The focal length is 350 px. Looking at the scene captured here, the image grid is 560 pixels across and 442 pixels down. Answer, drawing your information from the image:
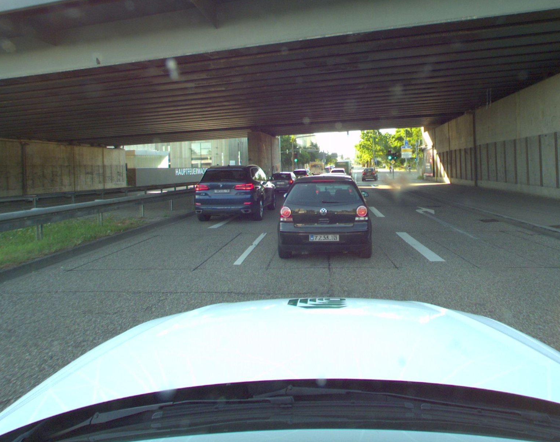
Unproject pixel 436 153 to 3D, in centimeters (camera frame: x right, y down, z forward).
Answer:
(1343, -562, 2879)

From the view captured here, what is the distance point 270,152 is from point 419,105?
16137mm

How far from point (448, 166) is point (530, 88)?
1293 cm

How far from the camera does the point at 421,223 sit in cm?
983

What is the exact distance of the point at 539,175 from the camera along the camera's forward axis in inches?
516

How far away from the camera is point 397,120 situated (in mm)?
27210

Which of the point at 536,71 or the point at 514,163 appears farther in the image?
the point at 514,163

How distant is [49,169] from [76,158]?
11.6 feet

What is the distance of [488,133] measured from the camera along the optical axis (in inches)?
690

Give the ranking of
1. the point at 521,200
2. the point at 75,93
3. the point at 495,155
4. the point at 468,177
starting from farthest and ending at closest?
the point at 468,177 → the point at 495,155 → the point at 75,93 → the point at 521,200

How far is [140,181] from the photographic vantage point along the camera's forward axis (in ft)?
160

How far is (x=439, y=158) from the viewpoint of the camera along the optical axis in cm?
2793

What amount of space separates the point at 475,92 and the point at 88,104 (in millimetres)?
19465

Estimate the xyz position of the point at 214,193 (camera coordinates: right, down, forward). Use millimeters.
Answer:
(-1816, -803, 10272)

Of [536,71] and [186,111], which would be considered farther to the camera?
[186,111]

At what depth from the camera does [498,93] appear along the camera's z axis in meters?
17.2

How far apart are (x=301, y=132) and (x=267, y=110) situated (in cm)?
1497

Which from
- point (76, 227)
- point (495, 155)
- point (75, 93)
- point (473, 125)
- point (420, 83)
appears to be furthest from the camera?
point (473, 125)

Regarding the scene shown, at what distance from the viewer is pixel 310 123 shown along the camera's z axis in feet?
93.6

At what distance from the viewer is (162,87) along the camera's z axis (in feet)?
46.6

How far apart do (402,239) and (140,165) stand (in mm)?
46815

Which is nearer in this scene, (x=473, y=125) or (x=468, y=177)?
(x=473, y=125)

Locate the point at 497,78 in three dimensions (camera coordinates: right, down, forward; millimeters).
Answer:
(9191, -5885, 13497)
